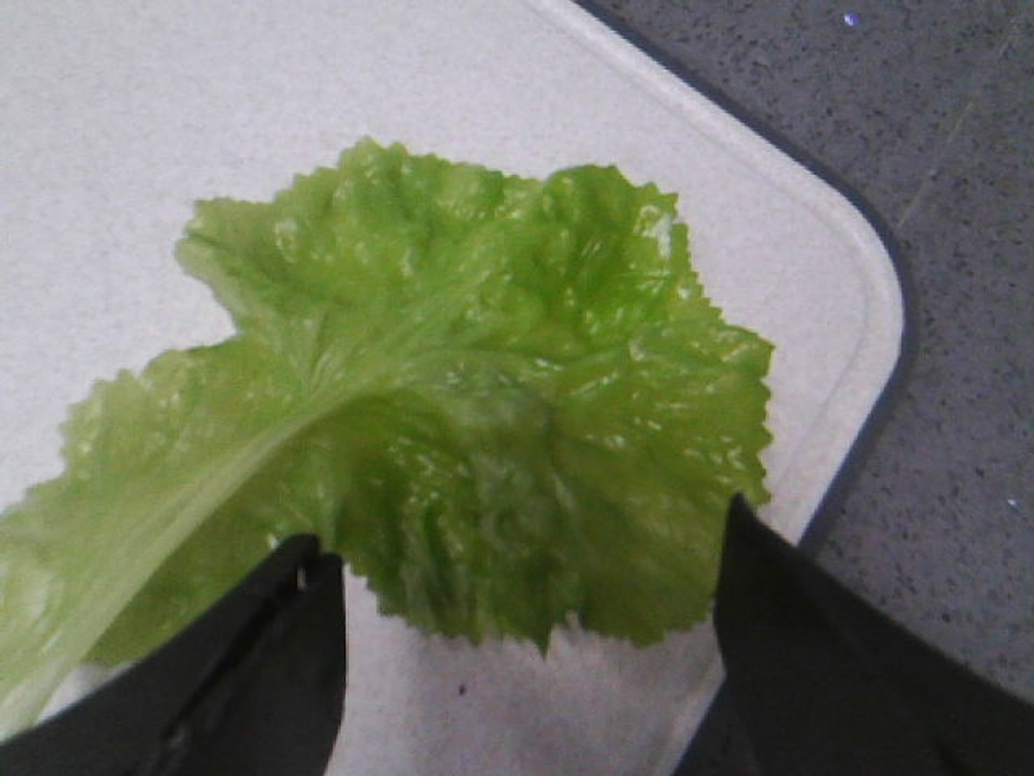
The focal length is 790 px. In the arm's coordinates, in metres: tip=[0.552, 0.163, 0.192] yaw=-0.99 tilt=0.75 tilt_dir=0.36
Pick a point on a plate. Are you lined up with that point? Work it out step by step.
Plate: at (146, 109)
Going straight down, the gripper lands at: (487, 613)
Error right in the picture ≈ -0.081 m
Error up in the picture ≈ 0.115 m
Picture right, in the arm's axes = (cos(yaw), sin(yaw)) = (cos(-0.99), sin(-0.99)) = (0.549, -0.836)
Picture up, in the arm's axes = (-sin(yaw), cos(yaw)) = (0.836, 0.549)
Move = error right × picture right + error up × picture up = -0.081 × (0.549, -0.836) + 0.115 × (0.836, 0.549) = (0.052, 0.131) m
Target = tip + move = (0.552, 0.163) + (0.052, 0.131) = (0.604, 0.294) m
Distance to move = √(0.052² + 0.131²) = 0.141 m
Lined up (within 0.02 m)? 0.141 ≥ 0.02, so no
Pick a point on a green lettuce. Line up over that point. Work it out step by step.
Green lettuce: at (482, 380)
Going straight down, the gripper lands at: (487, 613)
Error right in the picture ≈ -0.003 m
Error up in the picture ≈ 0.044 m
Picture right, in the arm's axes = (cos(yaw), sin(yaw)) = (cos(-0.99), sin(-0.99)) = (0.549, -0.836)
Picture up, in the arm's axes = (-sin(yaw), cos(yaw)) = (0.836, 0.549)
Move = error right × picture right + error up × picture up = -0.003 × (0.549, -0.836) + 0.044 × (0.836, 0.549) = (0.035, 0.027) m
Target = tip + move = (0.552, 0.163) + (0.035, 0.027) = (0.587, 0.190) m
Distance to move = √(0.035² + 0.027²) = 0.044 m
Lined up already (within 0.02 m)? 0.044 ≥ 0.02, so no
